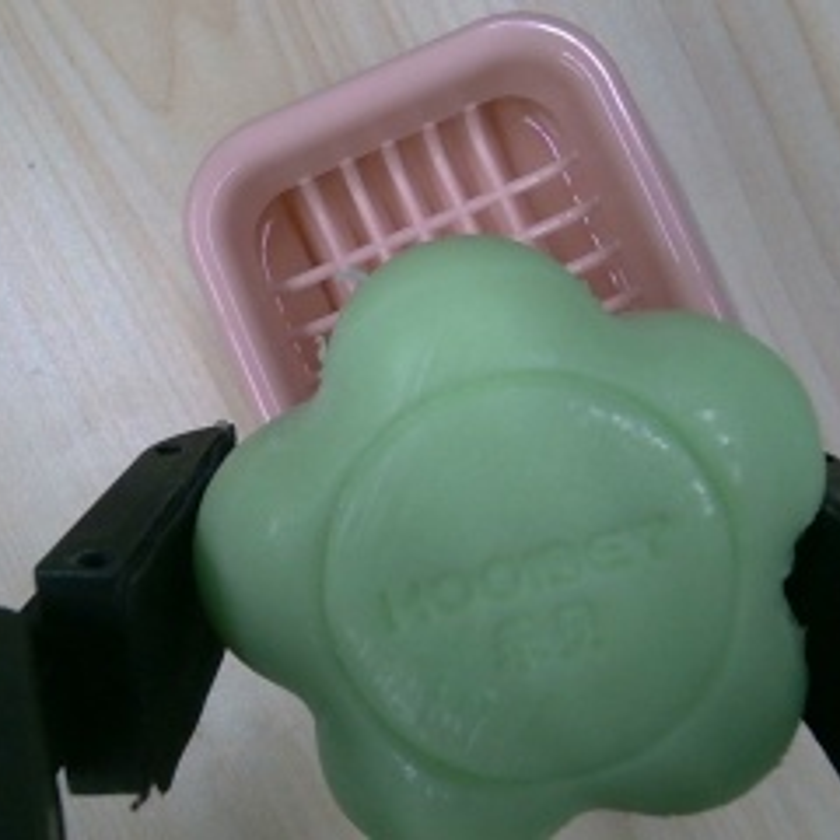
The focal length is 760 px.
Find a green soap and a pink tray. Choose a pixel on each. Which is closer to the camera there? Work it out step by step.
Green soap: at (512, 561), depth: about 6.8 cm
Pink tray: at (243, 194), depth: about 13.7 cm
Compare the depths: 6.8 < 13.7
Closer: green soap
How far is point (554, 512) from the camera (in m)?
0.068
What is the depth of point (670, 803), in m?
0.074
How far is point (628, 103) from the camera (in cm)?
13.3
